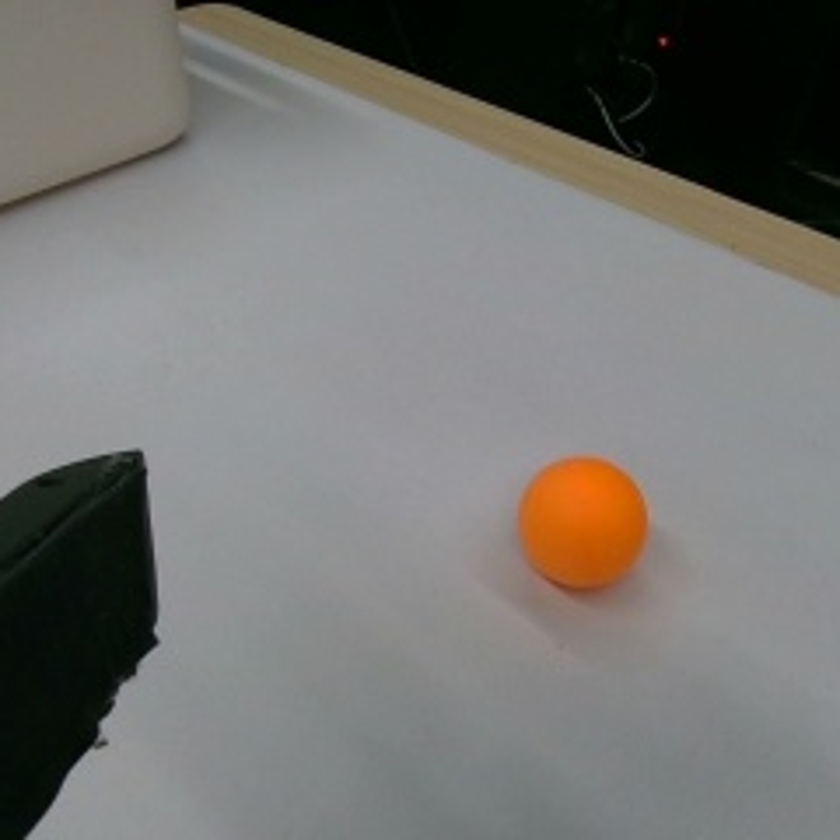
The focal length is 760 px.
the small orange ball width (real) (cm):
3.6
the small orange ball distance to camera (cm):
21.5
